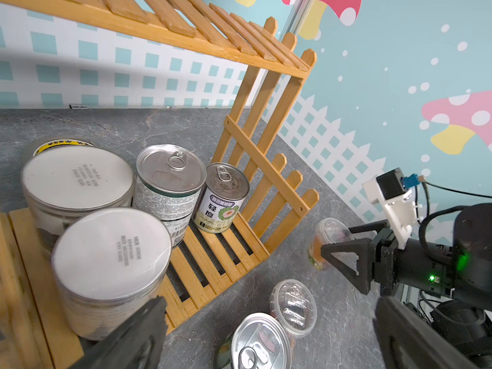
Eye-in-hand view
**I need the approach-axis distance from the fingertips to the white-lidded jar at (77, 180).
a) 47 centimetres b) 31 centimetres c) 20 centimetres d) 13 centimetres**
d) 13 centimetres

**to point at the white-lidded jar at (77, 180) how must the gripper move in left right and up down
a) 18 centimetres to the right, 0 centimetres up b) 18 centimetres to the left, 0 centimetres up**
b) 18 centimetres to the left, 0 centimetres up

